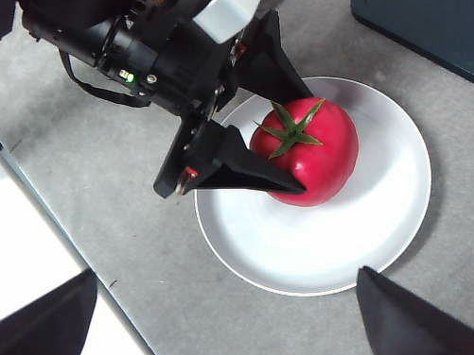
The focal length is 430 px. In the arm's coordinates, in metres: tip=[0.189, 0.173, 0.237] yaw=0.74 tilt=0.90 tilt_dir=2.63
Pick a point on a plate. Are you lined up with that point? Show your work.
Plate: at (291, 250)
Where the gripper would land, going straight down: (339, 350)
Offset right in the image ≈ -0.027 m
Offset up in the image ≈ 0.072 m
Image right, in the arm's axes = (cos(yaw), sin(yaw)) = (cos(0.74), sin(0.74)) = (0.738, 0.674)
Image up, in the arm's axes = (-sin(yaw), cos(yaw)) = (-0.674, 0.738)
Move = offset right × image right + offset up × image up = -0.027 × (0.738, 0.674) + 0.072 × (-0.674, 0.738) = (-0.068, 0.035) m
Goal = tip + move = (0.189, 0.173) + (-0.068, 0.035) = (0.121, 0.208) m
Length of the move = √((-0.068)² + 0.035²) = 0.076 m
Lined up (within 0.02 m)? 0.076 ≥ 0.02, so no
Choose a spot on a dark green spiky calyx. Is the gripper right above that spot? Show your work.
Dark green spiky calyx: at (293, 135)
Where the gripper would land, going straight down: (339, 350)
Offset right in the image ≈ -0.004 m
Offset up in the image ≈ 0.127 m
Image right, in the arm's axes = (cos(yaw), sin(yaw)) = (cos(0.74), sin(0.74)) = (0.738, 0.674)
Image up, in the arm's axes = (-sin(yaw), cos(yaw)) = (-0.674, 0.738)
Move = offset right × image right + offset up × image up = -0.004 × (0.738, 0.674) + 0.127 × (-0.674, 0.738) = (-0.089, 0.091) m
Goal = tip + move = (0.189, 0.173) + (-0.089, 0.091) = (0.100, 0.264) m
Length of the move = √((-0.089)² + 0.091²) = 0.127 m
Lined up (within 0.02 m)? 0.127 ≥ 0.02, so no
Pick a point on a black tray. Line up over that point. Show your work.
Black tray: at (451, 6)
Where the gripper would land, going straight down: (339, 350)
Offset right in the image ≈ 0.125 m
Offset up in the image ≈ 0.266 m
Image right, in the arm's axes = (cos(yaw), sin(yaw)) = (cos(0.74), sin(0.74)) = (0.738, 0.674)
Image up, in the arm's axes = (-sin(yaw), cos(yaw)) = (-0.674, 0.738)
Move = offset right × image right + offset up × image up = 0.125 × (0.738, 0.674) + 0.266 × (-0.674, 0.738) = (-0.087, 0.281) m
Goal = tip + move = (0.189, 0.173) + (-0.087, 0.281) = (0.102, 0.454) m
Length of the move = √((-0.087)² + 0.281²) = 0.294 m
Lined up already (within 0.02 m)? 0.294 ≥ 0.02, so no
